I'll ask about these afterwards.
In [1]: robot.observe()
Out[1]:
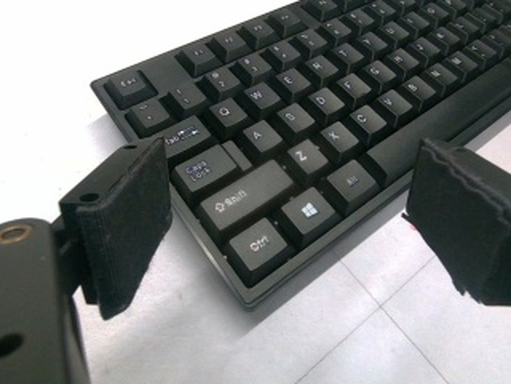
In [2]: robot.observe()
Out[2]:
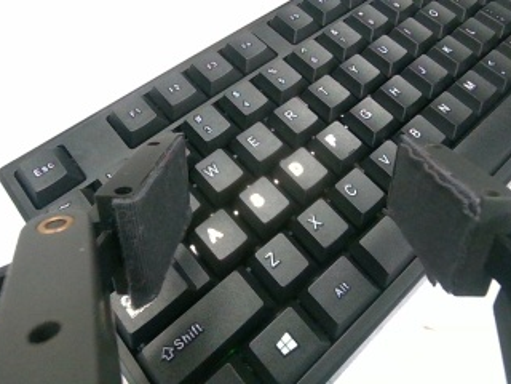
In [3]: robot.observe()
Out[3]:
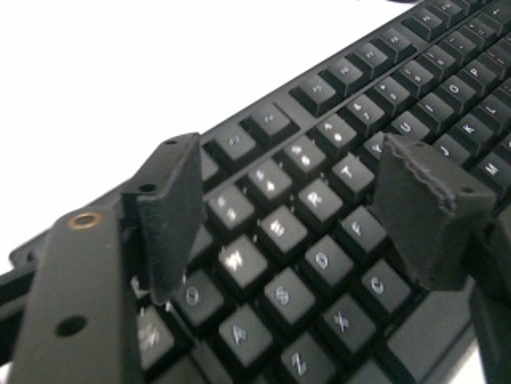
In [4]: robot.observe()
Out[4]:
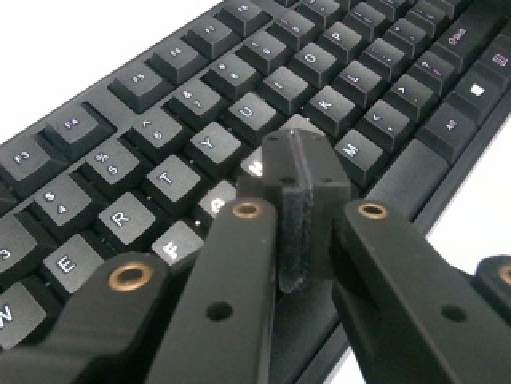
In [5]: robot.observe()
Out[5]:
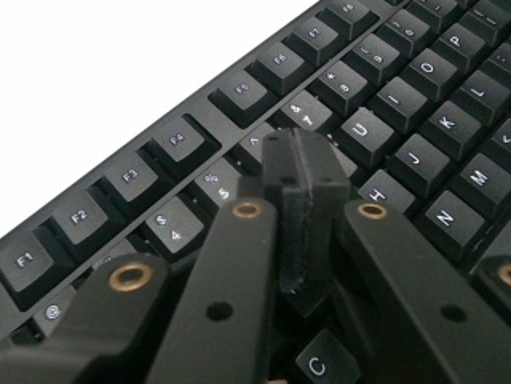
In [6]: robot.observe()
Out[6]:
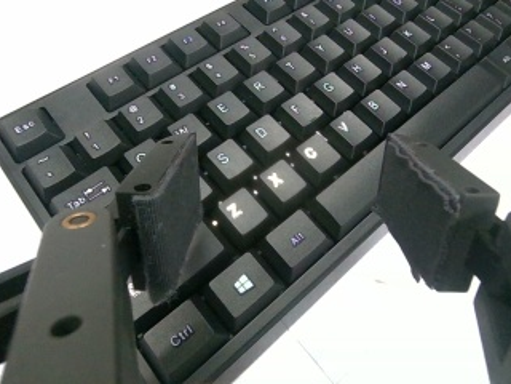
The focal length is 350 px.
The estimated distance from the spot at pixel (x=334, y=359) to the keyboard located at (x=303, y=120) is 8.9 cm.
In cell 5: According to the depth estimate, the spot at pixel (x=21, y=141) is 14.1 cm from the camera.
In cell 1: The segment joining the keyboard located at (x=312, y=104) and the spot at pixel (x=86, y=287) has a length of 12.1 cm.
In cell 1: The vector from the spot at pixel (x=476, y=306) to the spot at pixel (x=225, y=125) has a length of 12.6 cm.
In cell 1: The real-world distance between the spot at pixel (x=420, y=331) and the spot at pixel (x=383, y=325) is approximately 1.4 cm.
